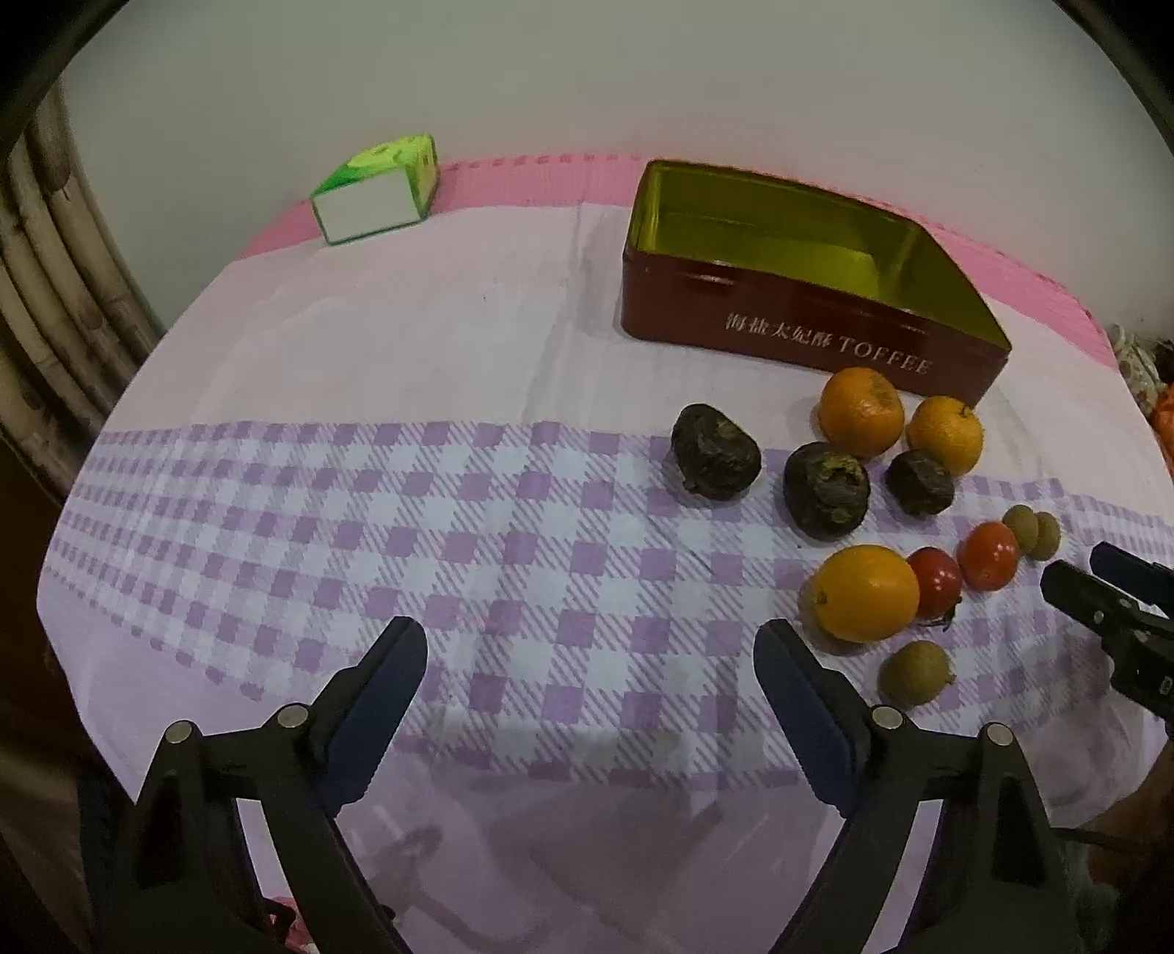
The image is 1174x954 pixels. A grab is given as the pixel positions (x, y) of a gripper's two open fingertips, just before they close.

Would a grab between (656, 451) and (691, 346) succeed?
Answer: No

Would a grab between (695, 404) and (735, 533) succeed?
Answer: Yes

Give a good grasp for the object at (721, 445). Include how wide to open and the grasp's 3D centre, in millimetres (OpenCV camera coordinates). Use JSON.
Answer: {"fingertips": [[699, 542], [716, 401]], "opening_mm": 71, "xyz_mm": [48, -13, 177]}

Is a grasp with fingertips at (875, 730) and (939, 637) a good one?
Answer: Yes

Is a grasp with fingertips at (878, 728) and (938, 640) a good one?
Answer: Yes

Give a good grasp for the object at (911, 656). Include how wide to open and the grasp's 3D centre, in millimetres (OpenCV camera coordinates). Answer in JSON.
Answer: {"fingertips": [[845, 711], [955, 649]], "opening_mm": 62, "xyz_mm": [119, 69, 129]}

